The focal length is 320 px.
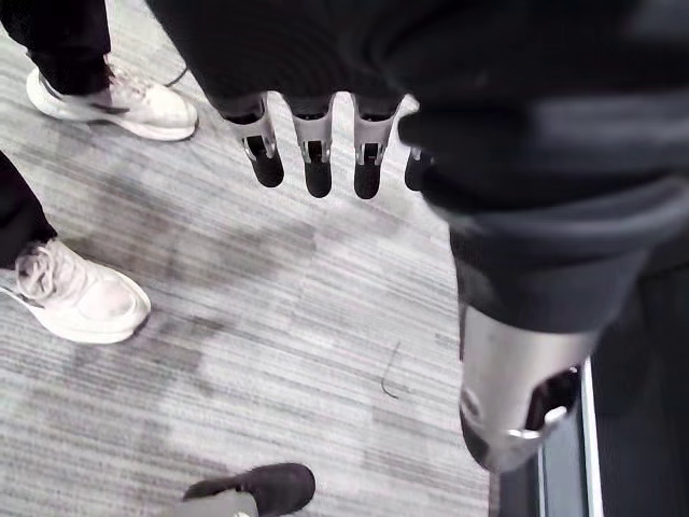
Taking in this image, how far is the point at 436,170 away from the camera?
0.235ft

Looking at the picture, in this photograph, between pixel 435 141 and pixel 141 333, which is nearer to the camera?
pixel 435 141

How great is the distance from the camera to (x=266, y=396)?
0.543 metres

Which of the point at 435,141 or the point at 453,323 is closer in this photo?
the point at 435,141

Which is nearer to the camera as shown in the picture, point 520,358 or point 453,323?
point 520,358

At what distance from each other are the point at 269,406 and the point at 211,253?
29.3 centimetres

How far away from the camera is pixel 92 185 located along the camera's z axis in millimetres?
580

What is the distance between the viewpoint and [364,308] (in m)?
0.672

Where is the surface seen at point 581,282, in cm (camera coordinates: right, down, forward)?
(4.6, 0.3, 6.6)

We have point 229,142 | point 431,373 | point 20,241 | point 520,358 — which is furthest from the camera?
point 229,142

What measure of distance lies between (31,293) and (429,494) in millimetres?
665

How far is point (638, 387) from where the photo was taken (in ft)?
2.285

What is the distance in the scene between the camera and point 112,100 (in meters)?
0.605

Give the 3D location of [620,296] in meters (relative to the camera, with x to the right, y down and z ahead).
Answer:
(0.058, 0.006, 0.071)

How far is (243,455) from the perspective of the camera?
1.640ft

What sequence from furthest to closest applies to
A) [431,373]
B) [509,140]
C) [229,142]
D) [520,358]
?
1. [229,142]
2. [431,373]
3. [520,358]
4. [509,140]

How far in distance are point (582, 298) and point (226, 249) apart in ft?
2.052

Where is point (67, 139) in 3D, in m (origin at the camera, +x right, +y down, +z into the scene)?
(-0.529, -0.237, 0.597)

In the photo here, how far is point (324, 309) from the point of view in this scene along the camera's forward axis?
64.1cm

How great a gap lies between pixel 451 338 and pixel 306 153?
63.5 centimetres

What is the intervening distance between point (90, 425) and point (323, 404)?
0.334 meters

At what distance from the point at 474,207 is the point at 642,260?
0.036m

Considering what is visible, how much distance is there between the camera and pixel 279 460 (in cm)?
51.3
